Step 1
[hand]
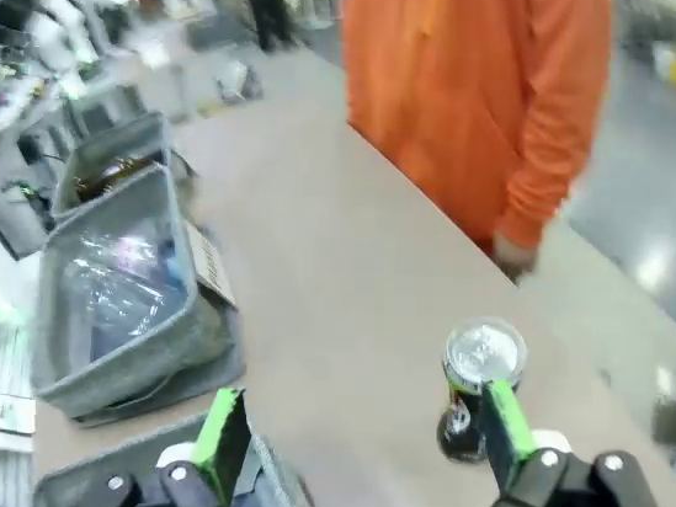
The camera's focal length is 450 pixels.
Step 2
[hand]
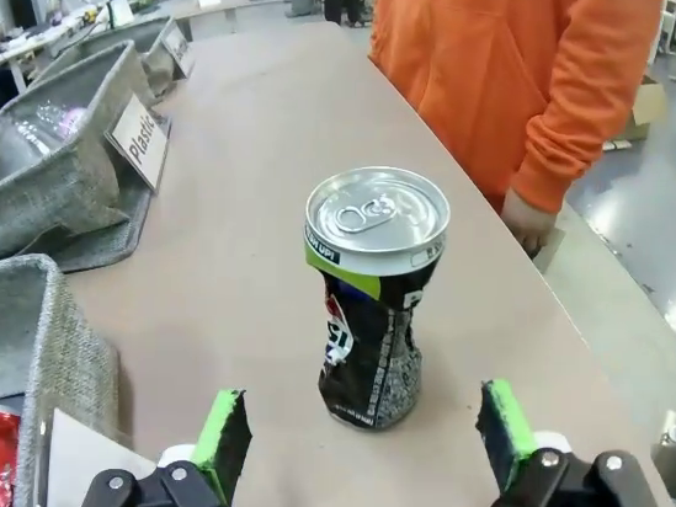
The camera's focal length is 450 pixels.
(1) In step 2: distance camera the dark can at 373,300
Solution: The depth at the dark can at 373,300 is 17 cm.
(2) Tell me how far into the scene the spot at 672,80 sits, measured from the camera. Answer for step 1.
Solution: The z-distance from the camera to the spot at 672,80 is 301 cm.
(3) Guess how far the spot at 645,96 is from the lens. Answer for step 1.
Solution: Measured from the camera, the spot at 645,96 is 282 cm away.
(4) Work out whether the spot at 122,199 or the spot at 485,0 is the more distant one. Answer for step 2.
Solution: Of the spot at 122,199 and the spot at 485,0, the one sitting further away is the spot at 485,0.
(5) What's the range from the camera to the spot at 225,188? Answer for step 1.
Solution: The camera is separated from the spot at 225,188 by 71 cm.
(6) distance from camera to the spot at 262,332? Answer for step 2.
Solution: The spot at 262,332 appears at a camera distance of 28 cm.
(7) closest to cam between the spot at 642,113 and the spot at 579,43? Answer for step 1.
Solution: Measured from the camera, the closer of the spot at 642,113 and the spot at 579,43 is the spot at 579,43.
